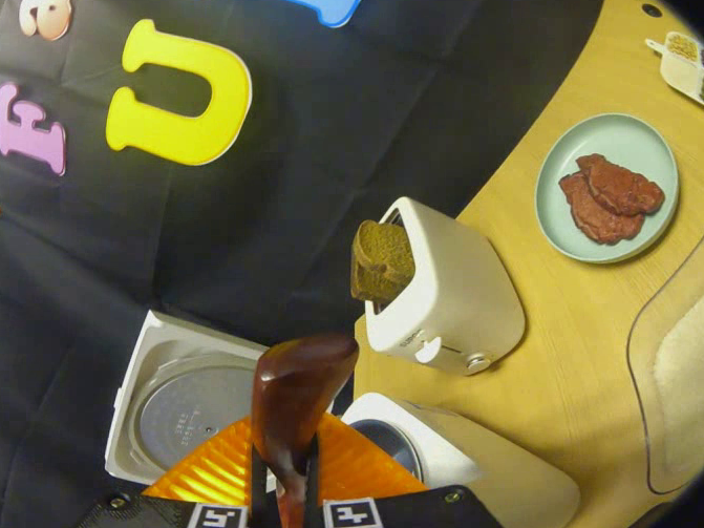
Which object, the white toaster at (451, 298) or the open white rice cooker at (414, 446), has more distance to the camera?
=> The white toaster
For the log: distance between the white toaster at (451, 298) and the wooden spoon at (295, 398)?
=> 25.2 centimetres
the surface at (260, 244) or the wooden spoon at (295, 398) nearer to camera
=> The wooden spoon at (295, 398)
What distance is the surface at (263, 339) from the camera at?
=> 97.7 centimetres
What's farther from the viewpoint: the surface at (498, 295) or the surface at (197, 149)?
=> The surface at (197, 149)
